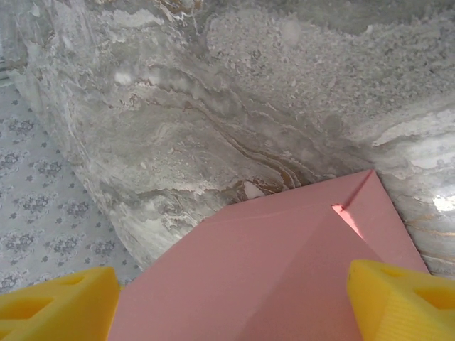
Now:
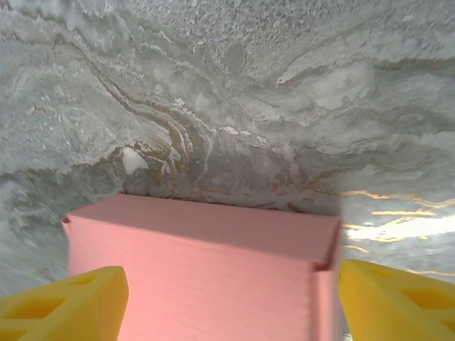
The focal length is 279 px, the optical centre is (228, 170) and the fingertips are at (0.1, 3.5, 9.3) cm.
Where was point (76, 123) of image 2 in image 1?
[205, 161]
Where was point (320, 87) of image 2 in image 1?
[414, 151]
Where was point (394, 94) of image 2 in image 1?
out of view
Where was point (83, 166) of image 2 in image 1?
[213, 191]
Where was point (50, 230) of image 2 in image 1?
[192, 230]
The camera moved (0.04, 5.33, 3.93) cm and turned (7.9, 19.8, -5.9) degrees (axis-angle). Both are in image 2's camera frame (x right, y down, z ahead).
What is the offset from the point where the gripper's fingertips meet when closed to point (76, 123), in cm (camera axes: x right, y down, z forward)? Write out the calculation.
Match in image 1: (205, 161)
Lens distortion: small
With the camera's turn undone = (205, 161) rotated by (-7.9, -19.8, 5.9) degrees = (100, 193)
Shift in y = 193 − 123 = 70 px
Pixels from centre = 193 − 170 = 23 px
Depth = (focal length × move down − pixels from centre × move ahead) / shift = (279 × 5.33 − 23 × 3.93) / 70 = (1487.07 − 90.39) / 70 = 1396.68 / 70 = 20.0 cm
Right of the camera ≈ -11.0 cm
Down from the camera ≈ -3.5 cm
Offset = (right, down, depth) − fingertips = (-11.0, -3.5, 20.0) − (0.1, 3.5, 9.3) = (-11.1, -7.0, 10.7) cm
Is that point where the fingertips would close? no
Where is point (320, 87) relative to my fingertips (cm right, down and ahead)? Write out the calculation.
Match in image 1: (414, 151)
Lens distortion: small
With the camera's turn undone = (414, 151) rotated by (-7.9, -19.8, 5.9) degrees = (296, 202)
Shift in y = 202 − 87 = 115 px
Pixels from centre = 202 − 170 = 32 px
Depth = (focal length × move down − pixels from centre × move ahead) / shift = (279 × 5.33 − 32 × 3.93) / 115 = (1487.07 − 125.76) / 115 = 1361.31 / 115 = 11.8 cm
Right of the camera = (x − centre x) × depth / focal length = (320 − 228) × 11.8 / 279 = 3.9 cm
Down from the camera = (y − centre y) × depth / focal length = (87 − 170) × 11.8 / 279 = -3.5 cm
Offset = (right, down, depth) − fingertips = (3.9, -3.5, 11.8) − (0.1, 3.5, 9.3) = (3.8, -7.0, 2.5) cm
Is that point where the fingertips would close? no
